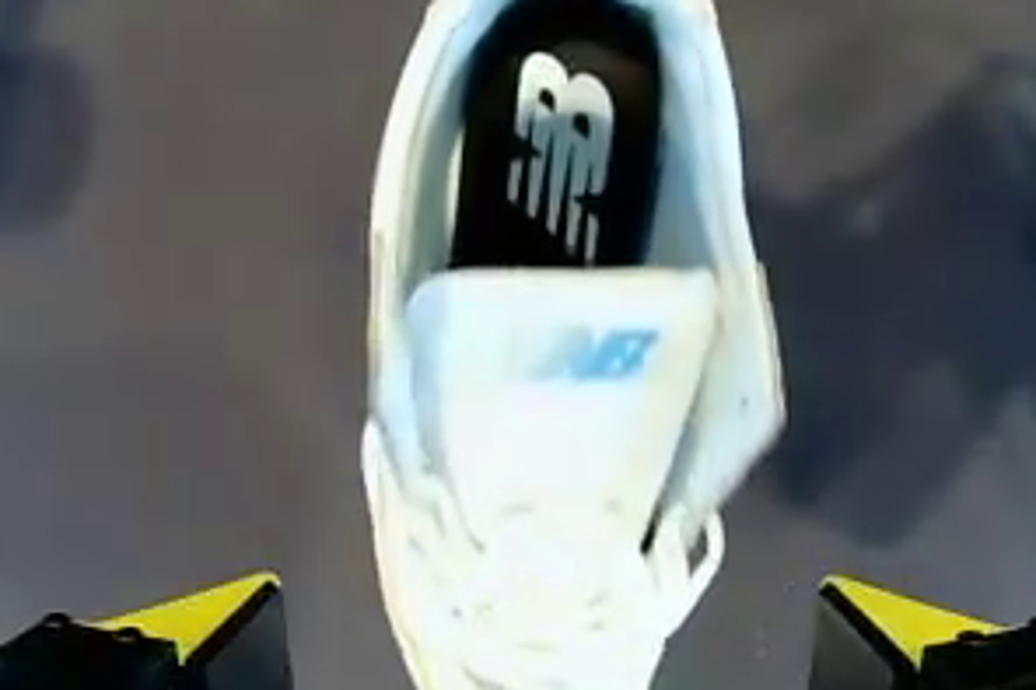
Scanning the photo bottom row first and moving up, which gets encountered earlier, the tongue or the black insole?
the tongue
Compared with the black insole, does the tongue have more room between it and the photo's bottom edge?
no
